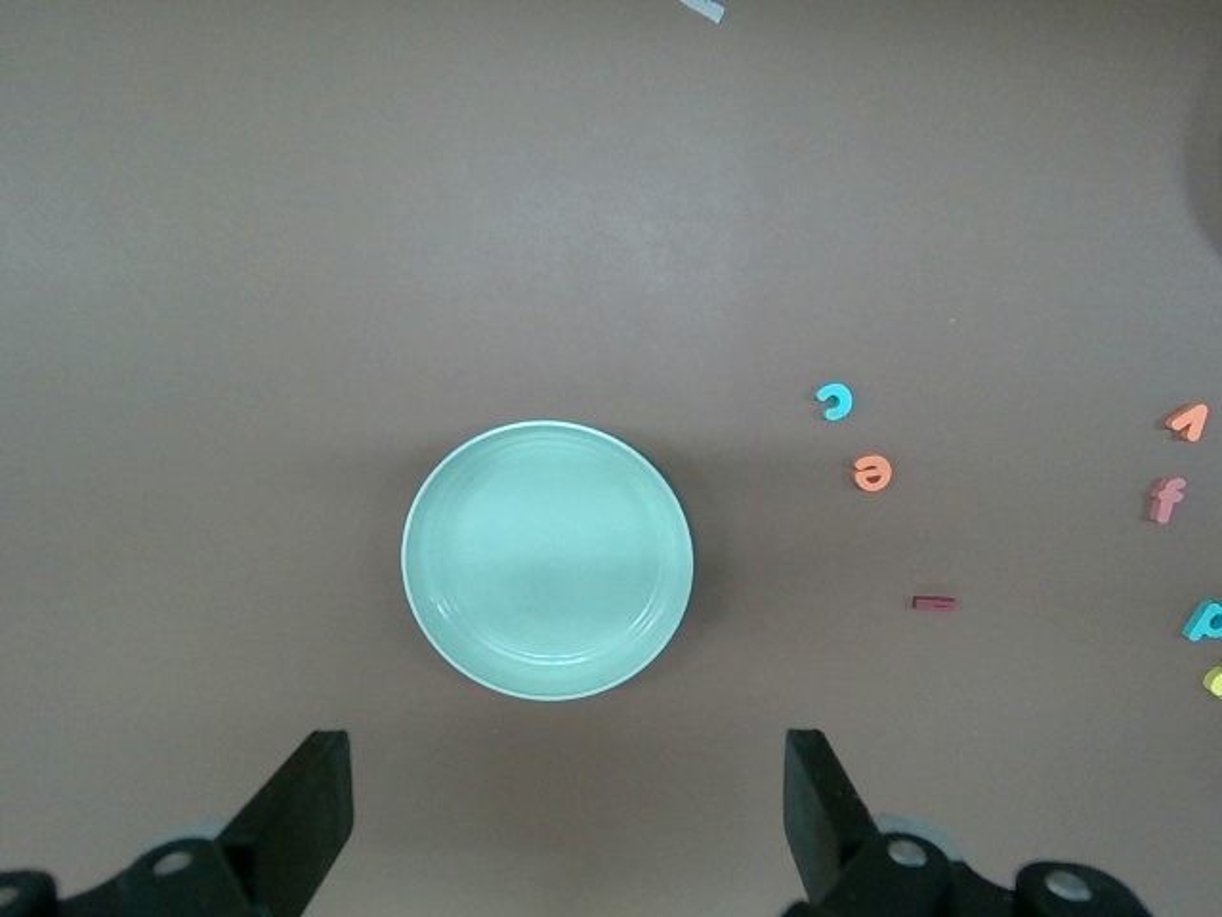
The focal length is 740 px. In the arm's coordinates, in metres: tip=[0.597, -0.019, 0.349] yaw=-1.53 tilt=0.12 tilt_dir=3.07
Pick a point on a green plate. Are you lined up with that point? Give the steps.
Green plate: at (545, 535)
Spot straight below the gripper: (608, 453)
Offset right in the picture ≈ -0.045 m
Offset up in the picture ≈ -0.059 m
Picture right, in the arm's axes = (cos(yaw), sin(yaw)) = (cos(-1.53), sin(-1.53)) = (0.041, -0.999)
Picture up, in the arm's axes = (-sin(yaw), cos(yaw)) = (0.999, 0.041)
Move = offset right × picture right + offset up × picture up = -0.045 × (0.041, -0.999) + (-0.059) × (0.999, 0.041) = (-0.061, 0.043) m
New position = tip + move = (0.597, -0.019) + (-0.061, 0.043) = (0.536, 0.024) m
Distance to move = √((-0.061)² + 0.043²) = 0.075 m
Lined up (within 0.02 m)? 0.075 ≥ 0.02, so no
